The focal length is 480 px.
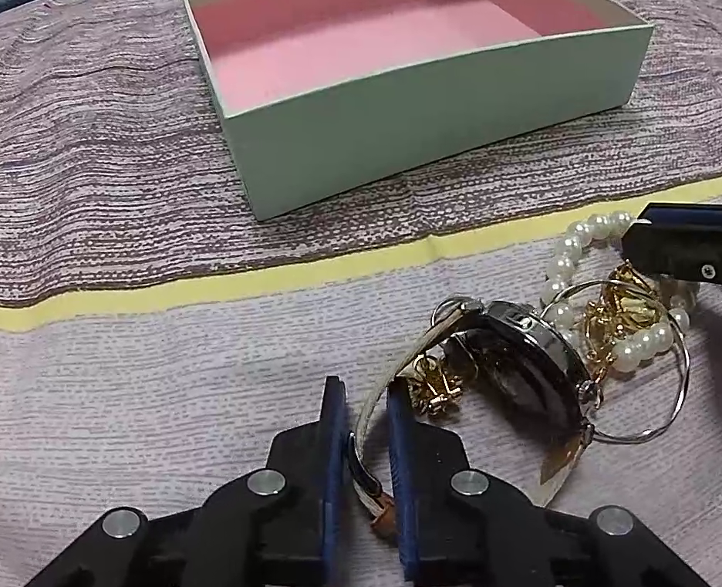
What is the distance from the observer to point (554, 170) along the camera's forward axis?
0.592ft

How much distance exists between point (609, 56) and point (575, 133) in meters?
0.040

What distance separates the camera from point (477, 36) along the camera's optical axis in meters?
0.240

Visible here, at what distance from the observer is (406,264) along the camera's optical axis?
158mm

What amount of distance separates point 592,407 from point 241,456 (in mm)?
94

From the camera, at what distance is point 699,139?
19.3cm

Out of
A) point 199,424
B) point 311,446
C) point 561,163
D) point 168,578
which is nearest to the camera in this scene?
point 168,578

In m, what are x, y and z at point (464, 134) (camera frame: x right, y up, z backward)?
(0.041, 0.062, -0.176)

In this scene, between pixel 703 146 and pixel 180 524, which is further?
pixel 703 146

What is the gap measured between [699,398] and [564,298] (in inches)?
2.28

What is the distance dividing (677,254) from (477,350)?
0.248 feet

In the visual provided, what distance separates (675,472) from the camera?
0.355 ft

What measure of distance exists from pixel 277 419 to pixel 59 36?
1.060 feet

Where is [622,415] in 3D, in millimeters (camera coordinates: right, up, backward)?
(77, -37, -122)

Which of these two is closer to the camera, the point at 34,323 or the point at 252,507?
the point at 252,507

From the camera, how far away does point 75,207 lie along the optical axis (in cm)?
16.7

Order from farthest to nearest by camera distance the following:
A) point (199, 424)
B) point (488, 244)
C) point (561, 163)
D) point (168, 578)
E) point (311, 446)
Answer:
1. point (561, 163)
2. point (488, 244)
3. point (199, 424)
4. point (311, 446)
5. point (168, 578)

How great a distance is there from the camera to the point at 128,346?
0.138m

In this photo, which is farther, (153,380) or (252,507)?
(153,380)

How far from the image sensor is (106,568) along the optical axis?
0.055 meters

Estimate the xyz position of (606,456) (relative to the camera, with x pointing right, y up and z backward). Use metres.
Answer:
(0.069, -0.047, -0.115)

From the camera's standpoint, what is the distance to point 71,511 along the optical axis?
9.9cm

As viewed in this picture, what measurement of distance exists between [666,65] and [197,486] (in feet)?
1.080
